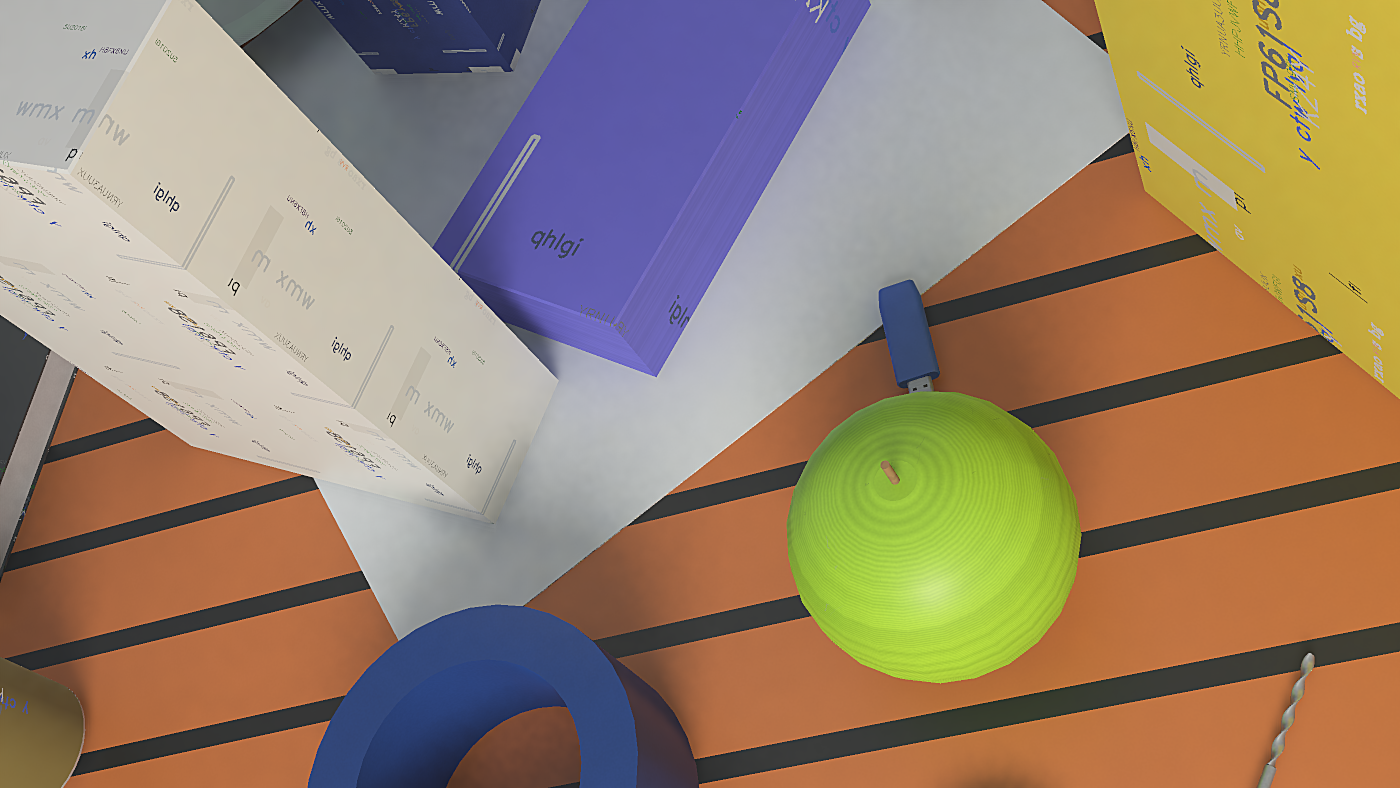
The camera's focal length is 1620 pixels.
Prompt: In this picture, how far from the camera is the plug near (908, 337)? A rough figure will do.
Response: 541 mm.

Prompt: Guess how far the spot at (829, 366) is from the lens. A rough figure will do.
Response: 555 mm.

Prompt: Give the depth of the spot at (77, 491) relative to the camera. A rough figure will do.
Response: 665 mm.

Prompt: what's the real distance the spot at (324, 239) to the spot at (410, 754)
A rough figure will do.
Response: 166 mm.

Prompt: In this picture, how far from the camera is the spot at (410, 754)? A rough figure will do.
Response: 515 mm.

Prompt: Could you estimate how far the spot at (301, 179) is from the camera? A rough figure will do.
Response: 465 mm.

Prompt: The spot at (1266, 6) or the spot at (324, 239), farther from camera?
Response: The spot at (324, 239).

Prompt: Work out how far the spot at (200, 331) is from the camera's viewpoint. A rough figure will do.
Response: 485 mm.

